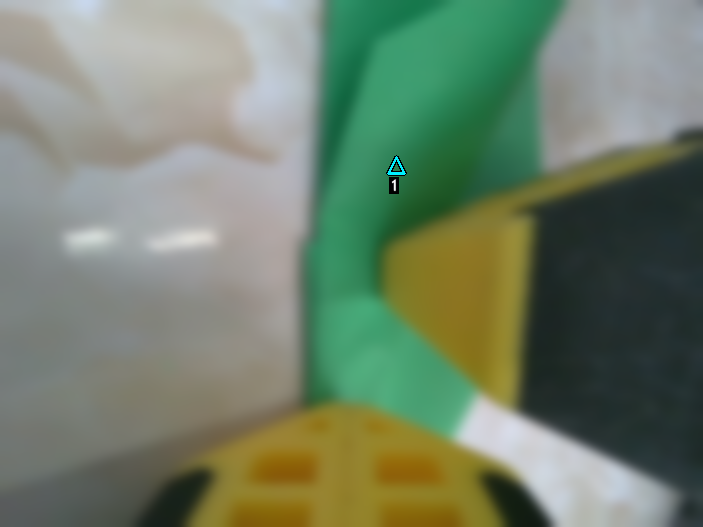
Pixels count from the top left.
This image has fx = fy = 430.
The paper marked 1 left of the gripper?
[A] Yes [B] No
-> B
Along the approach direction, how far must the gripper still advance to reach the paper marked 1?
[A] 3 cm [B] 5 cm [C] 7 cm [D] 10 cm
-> A
